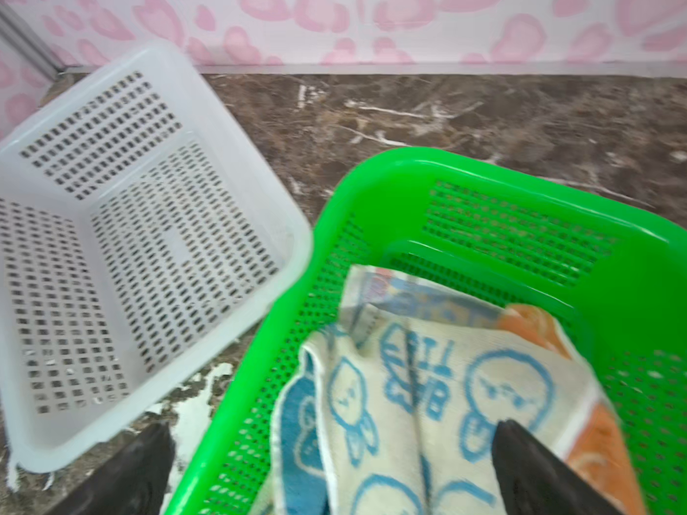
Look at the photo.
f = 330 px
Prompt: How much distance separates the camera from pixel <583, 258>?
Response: ~0.255 meters

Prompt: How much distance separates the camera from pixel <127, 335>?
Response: ~0.364 meters

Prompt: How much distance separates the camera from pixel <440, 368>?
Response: ~0.227 meters

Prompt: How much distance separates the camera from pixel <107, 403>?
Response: ~0.301 meters

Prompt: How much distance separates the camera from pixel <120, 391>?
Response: ~0.320 meters

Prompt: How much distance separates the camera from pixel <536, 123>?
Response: ~0.371 meters

